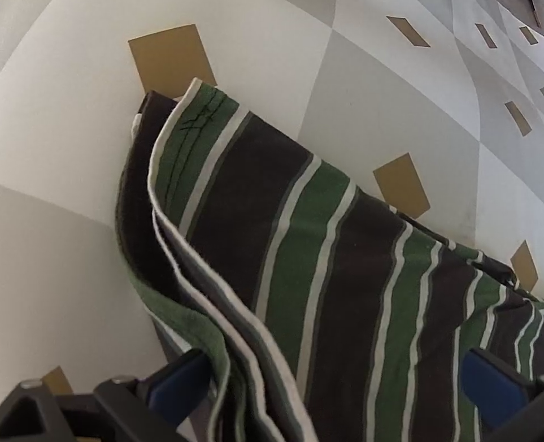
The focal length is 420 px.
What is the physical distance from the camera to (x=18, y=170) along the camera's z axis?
165 millimetres

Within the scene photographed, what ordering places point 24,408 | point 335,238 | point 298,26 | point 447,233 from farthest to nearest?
point 447,233 > point 298,26 > point 335,238 > point 24,408

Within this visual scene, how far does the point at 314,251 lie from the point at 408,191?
0.333 ft

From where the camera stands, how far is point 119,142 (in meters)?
0.190

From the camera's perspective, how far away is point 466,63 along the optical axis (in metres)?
0.414

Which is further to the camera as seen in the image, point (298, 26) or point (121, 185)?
point (298, 26)

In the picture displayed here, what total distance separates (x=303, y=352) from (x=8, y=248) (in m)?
0.148

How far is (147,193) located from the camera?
17.7 cm

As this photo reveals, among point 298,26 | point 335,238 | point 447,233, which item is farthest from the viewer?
point 447,233

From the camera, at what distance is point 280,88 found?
247 millimetres

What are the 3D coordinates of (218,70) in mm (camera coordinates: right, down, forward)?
(-32, -85, 227)

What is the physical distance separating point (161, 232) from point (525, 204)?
1.197 ft

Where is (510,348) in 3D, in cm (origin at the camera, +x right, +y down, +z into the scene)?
(18.5, 9.9, 28.0)

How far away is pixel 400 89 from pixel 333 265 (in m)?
0.163

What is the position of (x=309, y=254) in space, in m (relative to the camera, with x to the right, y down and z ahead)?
(0.019, 0.017, 0.220)

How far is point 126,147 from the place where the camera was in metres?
0.191

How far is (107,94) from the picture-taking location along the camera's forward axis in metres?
0.192

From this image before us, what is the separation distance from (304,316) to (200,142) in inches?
3.91

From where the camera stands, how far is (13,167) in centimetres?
16.5

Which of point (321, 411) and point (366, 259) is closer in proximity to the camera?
point (321, 411)

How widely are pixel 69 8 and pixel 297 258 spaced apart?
7.49 inches

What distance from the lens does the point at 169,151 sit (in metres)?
0.184

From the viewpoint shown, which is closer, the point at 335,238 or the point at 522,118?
the point at 335,238
